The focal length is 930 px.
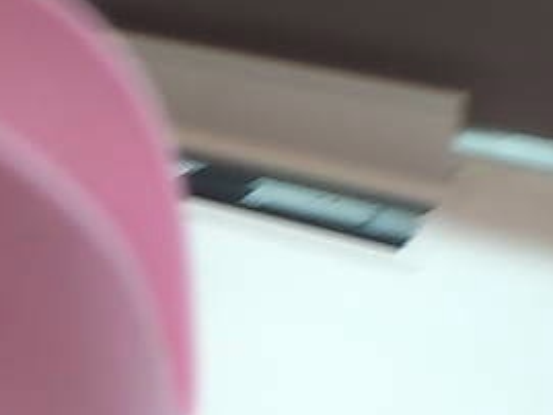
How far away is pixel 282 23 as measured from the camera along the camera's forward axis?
60.9 centimetres

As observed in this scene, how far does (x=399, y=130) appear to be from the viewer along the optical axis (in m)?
0.57

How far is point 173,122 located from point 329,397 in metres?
0.31

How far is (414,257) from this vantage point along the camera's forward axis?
483mm

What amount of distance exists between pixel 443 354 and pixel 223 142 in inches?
10.26

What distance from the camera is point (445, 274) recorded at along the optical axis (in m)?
0.47

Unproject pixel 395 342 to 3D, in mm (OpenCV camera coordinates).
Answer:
(53, 60, 414)

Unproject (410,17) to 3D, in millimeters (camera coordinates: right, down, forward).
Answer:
(80, -114, 568)

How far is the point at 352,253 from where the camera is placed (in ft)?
1.59

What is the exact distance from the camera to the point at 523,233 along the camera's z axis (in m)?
0.51

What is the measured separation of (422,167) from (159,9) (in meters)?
0.22

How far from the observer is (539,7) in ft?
1.74

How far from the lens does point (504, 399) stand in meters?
0.38

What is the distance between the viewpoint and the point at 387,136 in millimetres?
570

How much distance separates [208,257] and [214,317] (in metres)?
0.06

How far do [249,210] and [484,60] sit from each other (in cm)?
16.7

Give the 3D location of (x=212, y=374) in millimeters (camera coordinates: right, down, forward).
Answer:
(-27, 71, 390)

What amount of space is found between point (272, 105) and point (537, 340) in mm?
252
